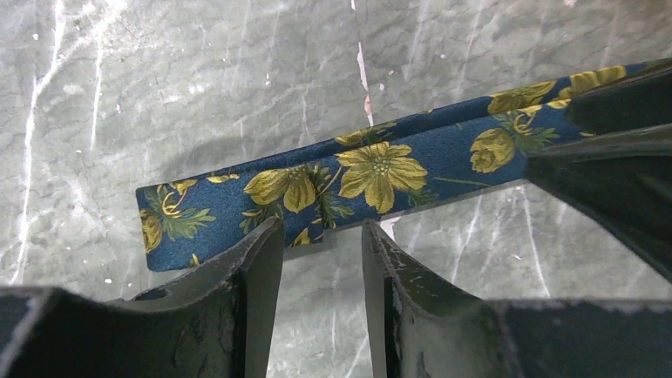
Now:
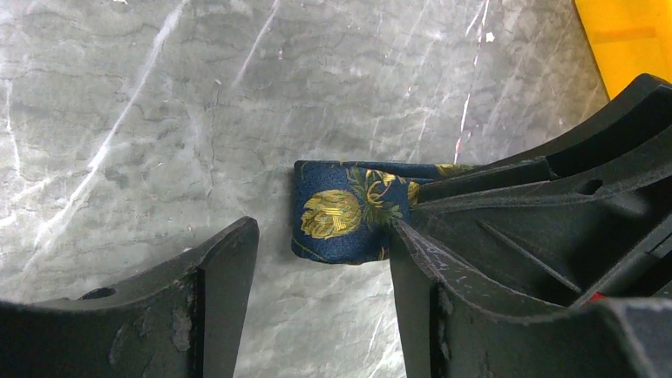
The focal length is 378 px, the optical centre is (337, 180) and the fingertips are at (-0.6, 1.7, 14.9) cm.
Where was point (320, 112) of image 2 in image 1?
[175, 140]
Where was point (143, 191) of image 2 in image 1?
[59, 246]
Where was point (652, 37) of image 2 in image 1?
out of view
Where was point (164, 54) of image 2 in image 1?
[34, 149]
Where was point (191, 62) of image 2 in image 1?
[54, 146]
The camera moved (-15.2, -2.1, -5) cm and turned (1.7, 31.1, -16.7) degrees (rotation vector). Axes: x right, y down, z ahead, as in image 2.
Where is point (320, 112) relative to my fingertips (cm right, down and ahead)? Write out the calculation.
Match in image 1: (175, 140)
Lens distortion: small
With the camera's turn undone = (175, 140) rotated by (-1.7, -31.1, 16.7) degrees = (-147, 23)
Parallax in x = -147 − 320 = -467 px
Pixels from centre = -147 − 337 = -484 px
Depth = (focal length × move right − pixels from centre × move ahead) / parallax = (378 × (-15.2) − (-484) × (-5)) / (-467) = (-5745.6 − 2420) / (-467) = -8165.6 / (-467) = 17.5 cm
Right of the camera = (x − centre x) × depth / focal length = (320 − 337) × 17.5 / 378 = -0.8 cm
Down from the camera = (y − centre y) × depth / focal length = (112 − 180) × 17.5 / 378 = -3.1 cm
Offset = (right, down, depth) − fingertips = (-0.8, -3.1, 17.5) − (-0.6, 1.7, 14.9) = (-0.2, -4.8, 2.6) cm
Between the fingers? no
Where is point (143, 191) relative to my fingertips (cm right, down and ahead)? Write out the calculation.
Match in image 1: (59, 246)
Lens distortion: small
With the camera's turn undone = (59, 246) rotated by (-1.7, -31.1, 16.7) degrees = (-601, 109)
Parallax in x = -601 − 143 = -744 px
Pixels from centre = -601 − 337 = -938 px
Depth = (focal length × move right − pixels from centre × move ahead) / parallax = (378 × (-15.2) − (-938) × (-5)) / (-744) = (-5745.6 − 4690) / (-744) = -10435.6 / (-744) = 14.0 cm
Right of the camera = (x − centre x) × depth / focal length = (143 − 337) × 14.0 / 378 = -7.2 cm
Down from the camera = (y − centre y) × depth / focal length = (191 − 180) × 14.0 / 378 = 0.4 cm
Offset = (right, down, depth) − fingertips = (-7.2, 0.4, 14.0) − (-0.6, 1.7, 14.9) = (-6.6, -1.3, -0.9) cm
Between the fingers? no
